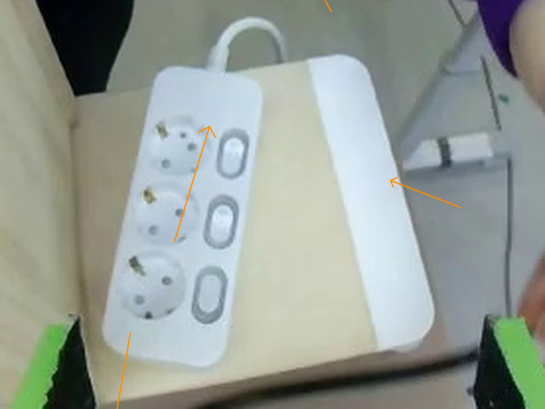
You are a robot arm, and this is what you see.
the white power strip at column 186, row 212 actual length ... 0.17m
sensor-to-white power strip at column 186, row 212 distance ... 0.40m
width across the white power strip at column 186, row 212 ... 0.07m
